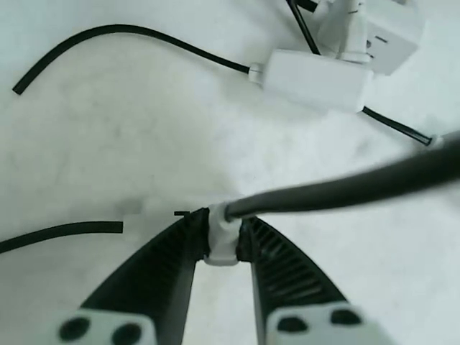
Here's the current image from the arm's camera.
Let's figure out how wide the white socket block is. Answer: 2.3 cm.
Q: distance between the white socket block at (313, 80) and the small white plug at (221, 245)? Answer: 8.5 cm.
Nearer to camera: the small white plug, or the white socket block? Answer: The small white plug.
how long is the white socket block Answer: 4.7 cm.
